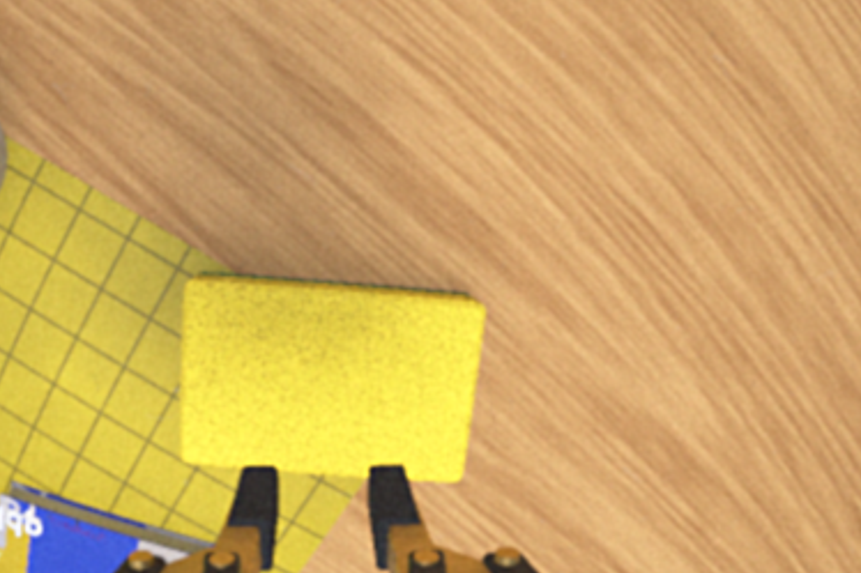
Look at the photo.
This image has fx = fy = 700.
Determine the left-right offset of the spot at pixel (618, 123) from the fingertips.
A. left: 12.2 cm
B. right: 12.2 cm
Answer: B
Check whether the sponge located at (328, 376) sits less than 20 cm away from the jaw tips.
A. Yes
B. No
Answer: A
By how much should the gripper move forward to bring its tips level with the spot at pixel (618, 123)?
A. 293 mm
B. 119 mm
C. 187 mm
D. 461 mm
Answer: B
